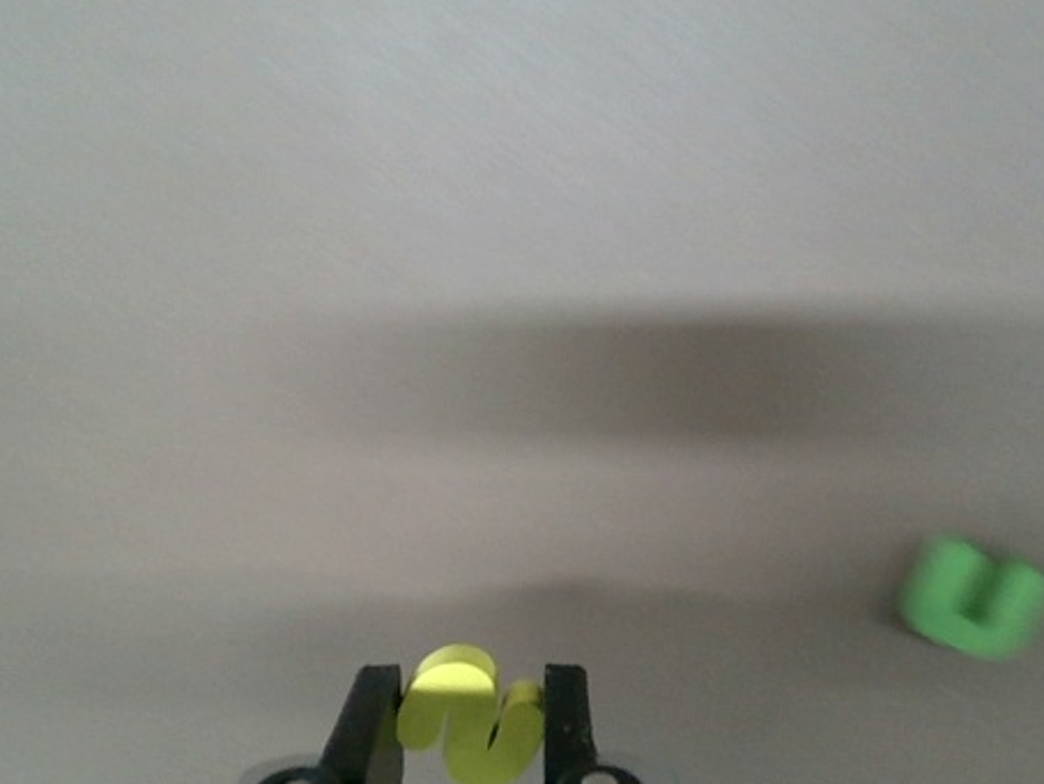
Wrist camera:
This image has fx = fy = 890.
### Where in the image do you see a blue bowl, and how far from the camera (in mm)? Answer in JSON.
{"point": null, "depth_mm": null}

